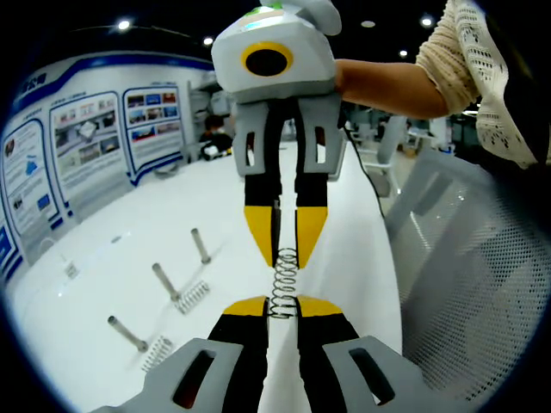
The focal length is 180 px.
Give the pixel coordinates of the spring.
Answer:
(281, 283)

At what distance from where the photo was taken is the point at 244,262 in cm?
25.2

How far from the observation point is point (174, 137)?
2.119 meters

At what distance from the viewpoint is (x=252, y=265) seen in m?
0.247

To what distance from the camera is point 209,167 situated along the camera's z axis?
3.184 ft

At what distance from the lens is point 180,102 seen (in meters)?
2.061

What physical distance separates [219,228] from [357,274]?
0.263 m

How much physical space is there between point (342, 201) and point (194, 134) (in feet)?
9.139

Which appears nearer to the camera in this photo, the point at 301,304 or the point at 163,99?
the point at 301,304

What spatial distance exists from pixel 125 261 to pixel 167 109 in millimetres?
2530

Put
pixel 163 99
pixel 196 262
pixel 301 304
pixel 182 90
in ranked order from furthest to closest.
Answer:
1. pixel 182 90
2. pixel 163 99
3. pixel 196 262
4. pixel 301 304

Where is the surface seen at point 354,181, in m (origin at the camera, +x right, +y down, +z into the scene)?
(0.230, -0.090, 0.514)

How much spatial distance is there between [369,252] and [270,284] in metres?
0.147

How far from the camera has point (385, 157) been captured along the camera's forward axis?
1.032 m

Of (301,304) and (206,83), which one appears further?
(206,83)

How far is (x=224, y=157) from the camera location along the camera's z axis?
121.9 centimetres

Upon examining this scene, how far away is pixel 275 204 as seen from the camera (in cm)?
12.8

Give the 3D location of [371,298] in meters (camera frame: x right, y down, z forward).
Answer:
(0.105, 0.099, 0.170)
